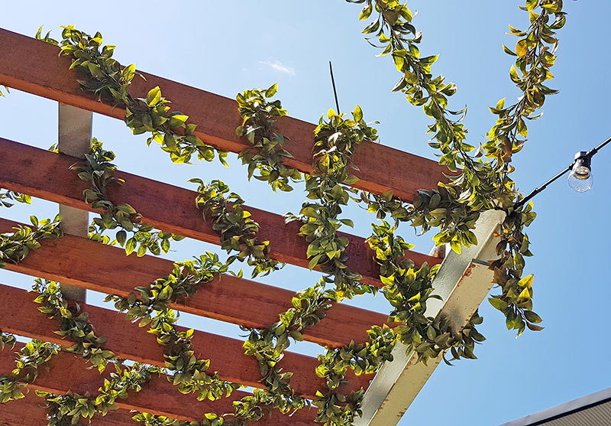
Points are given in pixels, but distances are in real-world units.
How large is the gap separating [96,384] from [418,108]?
1.61 metres

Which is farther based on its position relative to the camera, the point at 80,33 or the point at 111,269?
the point at 111,269

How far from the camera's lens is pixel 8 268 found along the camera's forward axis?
183 centimetres

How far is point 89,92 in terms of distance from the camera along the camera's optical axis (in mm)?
1479

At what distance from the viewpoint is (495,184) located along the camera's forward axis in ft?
5.08

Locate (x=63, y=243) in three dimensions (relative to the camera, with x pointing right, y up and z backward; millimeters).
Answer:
(-763, -96, -1871)

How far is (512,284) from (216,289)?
0.94 metres

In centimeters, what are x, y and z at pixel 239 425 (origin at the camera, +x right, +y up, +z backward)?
(-27, -85, -238)

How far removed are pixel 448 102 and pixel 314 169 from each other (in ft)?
1.28

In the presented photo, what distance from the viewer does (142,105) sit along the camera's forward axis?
1491 millimetres

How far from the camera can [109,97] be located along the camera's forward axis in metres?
1.48

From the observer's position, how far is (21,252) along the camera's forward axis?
71.2 inches

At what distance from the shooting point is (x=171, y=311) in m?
2.04

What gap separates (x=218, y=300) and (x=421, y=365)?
0.72m

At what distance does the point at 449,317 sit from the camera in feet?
5.98

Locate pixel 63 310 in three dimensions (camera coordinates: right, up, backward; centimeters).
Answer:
(-82, -33, -200)

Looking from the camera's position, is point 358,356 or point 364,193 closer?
point 364,193

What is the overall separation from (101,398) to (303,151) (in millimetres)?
1316

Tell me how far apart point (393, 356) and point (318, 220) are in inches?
29.4

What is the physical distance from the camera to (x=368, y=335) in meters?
2.10
